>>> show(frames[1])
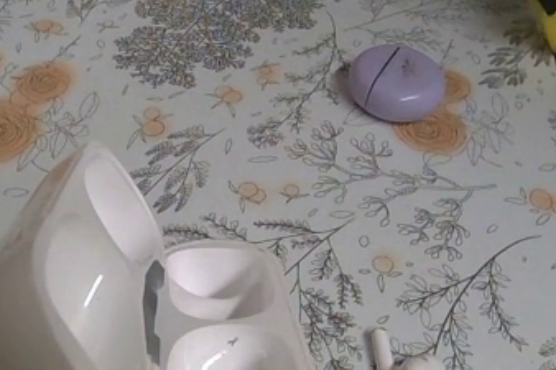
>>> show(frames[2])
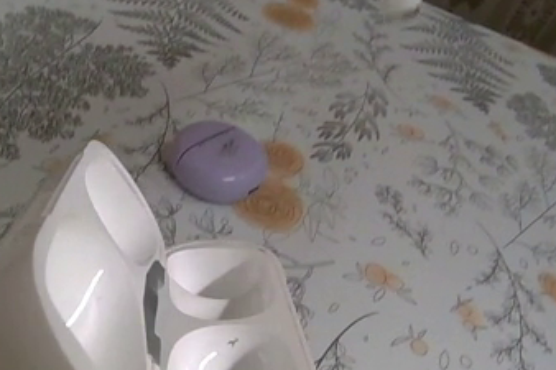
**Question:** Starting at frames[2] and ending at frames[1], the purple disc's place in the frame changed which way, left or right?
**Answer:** right

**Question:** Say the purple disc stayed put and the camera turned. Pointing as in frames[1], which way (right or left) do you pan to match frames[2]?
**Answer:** right

